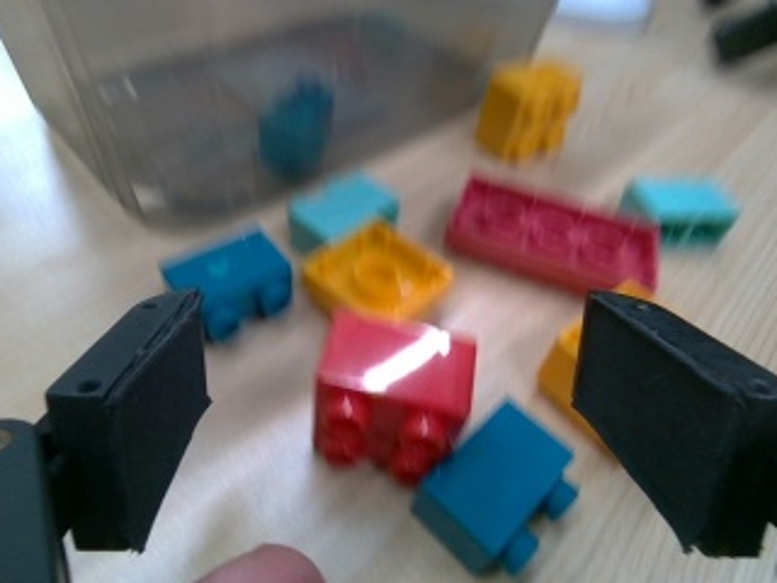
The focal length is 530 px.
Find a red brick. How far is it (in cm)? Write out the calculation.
Position in the image: (394, 387)
Opposite edges: (316, 376), (468, 418)
Size in the image = sqrt((468 - 316)^2 + (418 - 376)^2) = 158 px
Real size ≈ 3.2 cm
Distance from the camera = focal length * real size / size in the image = 530 * 3.2 / 158 = 10.7 cm
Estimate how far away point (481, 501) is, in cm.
10.7
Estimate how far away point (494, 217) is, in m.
0.18
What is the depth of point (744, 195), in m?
0.21
